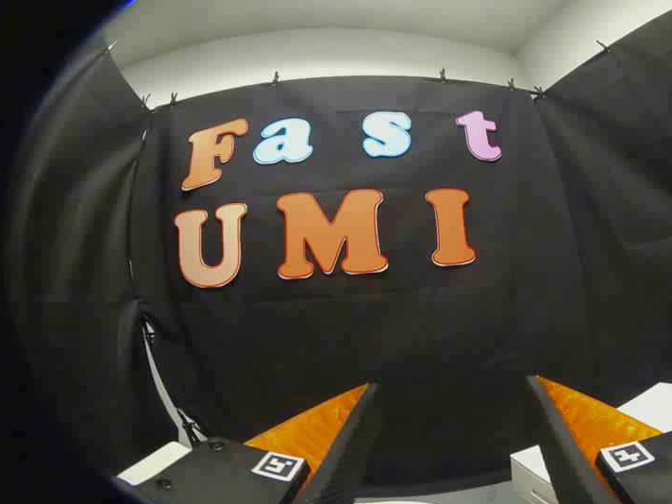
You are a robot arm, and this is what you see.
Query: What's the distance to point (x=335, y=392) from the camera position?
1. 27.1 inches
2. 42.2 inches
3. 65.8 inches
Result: 2
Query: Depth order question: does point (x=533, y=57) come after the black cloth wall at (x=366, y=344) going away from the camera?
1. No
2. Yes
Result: 2
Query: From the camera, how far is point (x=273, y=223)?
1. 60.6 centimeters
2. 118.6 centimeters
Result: 2
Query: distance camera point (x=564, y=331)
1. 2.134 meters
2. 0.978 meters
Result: 2
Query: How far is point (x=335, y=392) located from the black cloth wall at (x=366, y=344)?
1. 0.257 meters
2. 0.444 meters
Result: 1
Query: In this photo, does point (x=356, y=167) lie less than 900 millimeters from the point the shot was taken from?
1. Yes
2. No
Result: 2
